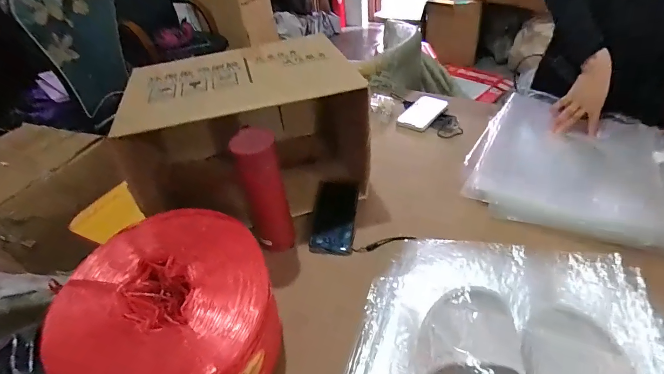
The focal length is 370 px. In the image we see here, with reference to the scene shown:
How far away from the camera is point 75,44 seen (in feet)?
5.05

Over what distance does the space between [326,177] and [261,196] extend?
22.4 cm

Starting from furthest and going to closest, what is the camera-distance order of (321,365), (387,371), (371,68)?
(371,68), (321,365), (387,371)

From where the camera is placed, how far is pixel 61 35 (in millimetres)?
1475

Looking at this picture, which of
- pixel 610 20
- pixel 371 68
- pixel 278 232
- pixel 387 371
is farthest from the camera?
pixel 371 68

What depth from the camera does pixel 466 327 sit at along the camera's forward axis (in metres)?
0.42

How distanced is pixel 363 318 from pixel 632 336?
32.9 cm

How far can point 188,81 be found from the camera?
66.6 cm

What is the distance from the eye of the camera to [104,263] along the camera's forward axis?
506mm

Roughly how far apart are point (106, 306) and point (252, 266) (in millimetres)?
179

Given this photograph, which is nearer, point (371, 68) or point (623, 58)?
point (623, 58)

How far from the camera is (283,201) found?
24.48 inches

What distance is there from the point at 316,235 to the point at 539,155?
0.52 m

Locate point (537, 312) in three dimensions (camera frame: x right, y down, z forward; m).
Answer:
(0.266, 0.161, 0.475)

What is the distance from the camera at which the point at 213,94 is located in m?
0.63

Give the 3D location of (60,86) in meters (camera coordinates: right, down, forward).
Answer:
(-1.179, -0.435, 1.599)

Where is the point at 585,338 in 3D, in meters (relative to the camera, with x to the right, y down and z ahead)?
(0.300, 0.179, 0.436)

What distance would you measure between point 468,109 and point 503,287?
24.44 inches

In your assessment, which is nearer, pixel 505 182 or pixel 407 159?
pixel 505 182

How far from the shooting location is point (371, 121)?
3.206 feet

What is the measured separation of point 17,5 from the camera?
1.29 m

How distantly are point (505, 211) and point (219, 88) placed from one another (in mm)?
564
